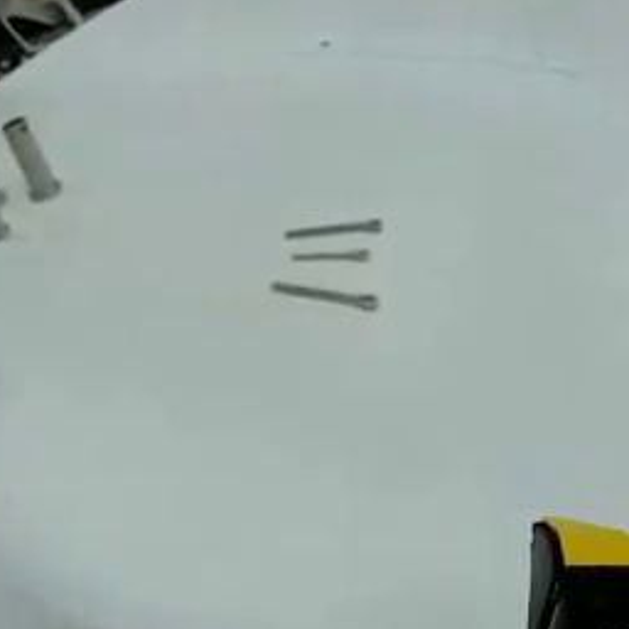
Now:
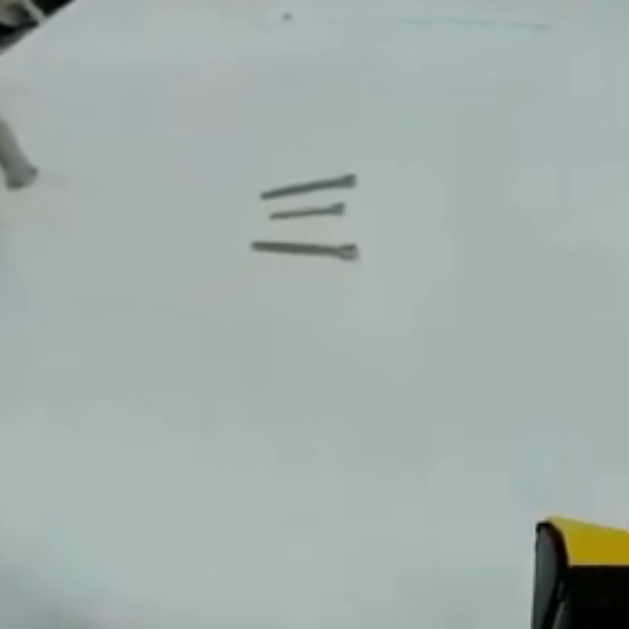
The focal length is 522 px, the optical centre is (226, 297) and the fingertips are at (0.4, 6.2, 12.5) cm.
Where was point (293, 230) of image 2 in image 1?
[316, 273]
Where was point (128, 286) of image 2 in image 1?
[145, 312]
